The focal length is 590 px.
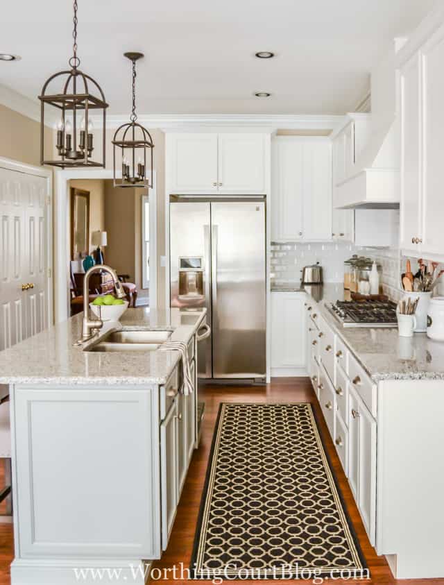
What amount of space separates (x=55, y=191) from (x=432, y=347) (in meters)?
4.35

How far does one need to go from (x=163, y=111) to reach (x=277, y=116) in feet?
3.68

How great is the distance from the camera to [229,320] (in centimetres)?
559

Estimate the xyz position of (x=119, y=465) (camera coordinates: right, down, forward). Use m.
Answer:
(-0.41, 0.69, 2.33)

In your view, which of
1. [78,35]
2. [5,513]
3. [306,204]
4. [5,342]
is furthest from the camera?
[306,204]

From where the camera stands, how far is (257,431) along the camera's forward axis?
4.24 metres

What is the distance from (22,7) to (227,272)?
118 inches

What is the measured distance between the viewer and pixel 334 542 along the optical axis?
8.81ft

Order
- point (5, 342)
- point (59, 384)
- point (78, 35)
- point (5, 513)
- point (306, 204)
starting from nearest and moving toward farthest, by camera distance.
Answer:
point (59, 384), point (5, 513), point (78, 35), point (5, 342), point (306, 204)

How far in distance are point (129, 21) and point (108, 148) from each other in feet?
9.06

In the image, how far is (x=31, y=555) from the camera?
2.35 m

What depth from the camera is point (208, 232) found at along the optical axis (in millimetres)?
5504

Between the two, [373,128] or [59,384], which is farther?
[373,128]

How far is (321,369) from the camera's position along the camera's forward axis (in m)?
4.27

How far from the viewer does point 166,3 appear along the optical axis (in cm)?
305

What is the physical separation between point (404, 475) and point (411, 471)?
0.03m

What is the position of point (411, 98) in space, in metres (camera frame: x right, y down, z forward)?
(0.98, -1.00, 3.04)

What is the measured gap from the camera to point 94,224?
1048 cm

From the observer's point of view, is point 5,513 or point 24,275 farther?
point 24,275

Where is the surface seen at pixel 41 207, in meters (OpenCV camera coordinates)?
(-1.75, -0.83, 5.68)

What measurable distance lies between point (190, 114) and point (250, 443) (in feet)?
10.8

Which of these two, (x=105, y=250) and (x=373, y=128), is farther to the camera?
(x=105, y=250)

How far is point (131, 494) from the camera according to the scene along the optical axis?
7.64 feet
